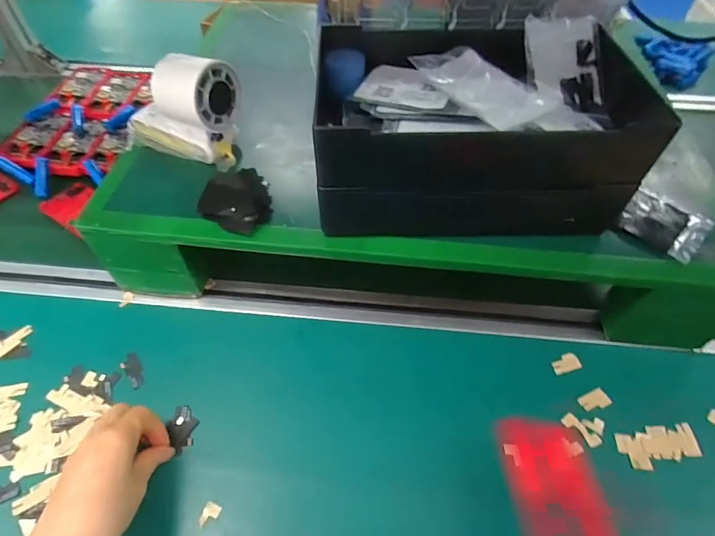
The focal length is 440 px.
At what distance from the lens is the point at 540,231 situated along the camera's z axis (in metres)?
0.403

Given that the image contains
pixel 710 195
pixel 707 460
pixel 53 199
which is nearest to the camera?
pixel 707 460

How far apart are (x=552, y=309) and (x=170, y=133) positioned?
0.442 meters

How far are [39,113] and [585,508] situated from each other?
2.631 ft

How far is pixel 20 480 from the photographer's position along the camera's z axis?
0.354 m

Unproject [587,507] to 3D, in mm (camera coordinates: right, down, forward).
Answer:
(152, 158, 287)

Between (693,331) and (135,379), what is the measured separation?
527mm

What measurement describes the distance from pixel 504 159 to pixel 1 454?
1.639ft

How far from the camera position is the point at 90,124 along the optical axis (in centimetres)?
62.6

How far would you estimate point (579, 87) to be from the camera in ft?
1.266

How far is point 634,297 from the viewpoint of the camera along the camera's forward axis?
40.7 centimetres

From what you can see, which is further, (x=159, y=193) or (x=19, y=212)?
(x=19, y=212)

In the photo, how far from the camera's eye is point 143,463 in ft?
1.086

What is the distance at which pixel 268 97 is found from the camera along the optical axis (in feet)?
1.790

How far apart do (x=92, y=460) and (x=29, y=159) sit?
46.5 cm

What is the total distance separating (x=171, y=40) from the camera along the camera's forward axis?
1154mm

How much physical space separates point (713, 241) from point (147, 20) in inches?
50.88

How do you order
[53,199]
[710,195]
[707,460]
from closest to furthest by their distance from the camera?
[707,460], [710,195], [53,199]

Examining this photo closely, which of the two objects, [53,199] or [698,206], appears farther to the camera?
[53,199]

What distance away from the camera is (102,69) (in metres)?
0.735

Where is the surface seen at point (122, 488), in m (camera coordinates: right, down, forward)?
(-0.165, 0.155, 0.300)

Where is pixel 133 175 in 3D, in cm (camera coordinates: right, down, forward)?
(-21.9, -9.0, 42.5)
